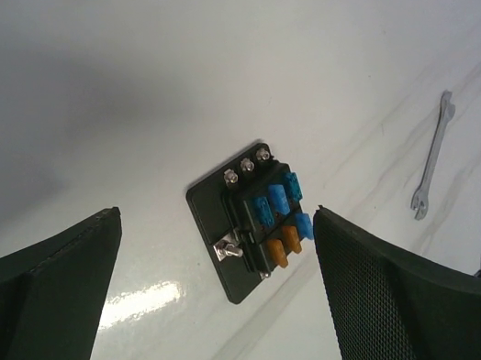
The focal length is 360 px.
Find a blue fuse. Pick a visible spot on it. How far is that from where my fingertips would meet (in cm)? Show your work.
Where the fingertips would meet: at (202, 212), depth ~ 15.0 cm
Blue fuse: at (278, 199), depth ~ 21.5 cm
Ahead = object depth - fingertip depth = 21.5 - 15.0 = 6.5 cm
Right of the fingertips ~ 4.3 cm
Down from the fingertips ~ 0.0 cm
Total distance = sqrt(ahead**2 + right**2 + down**2) = sqrt(6.5**2 + 4.3**2 + 0.0**2) = 7.8 cm
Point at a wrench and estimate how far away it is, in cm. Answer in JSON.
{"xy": [419, 204], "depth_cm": 40.6}
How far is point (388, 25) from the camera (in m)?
0.341
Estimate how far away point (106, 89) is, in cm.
17.1
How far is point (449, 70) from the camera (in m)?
0.450
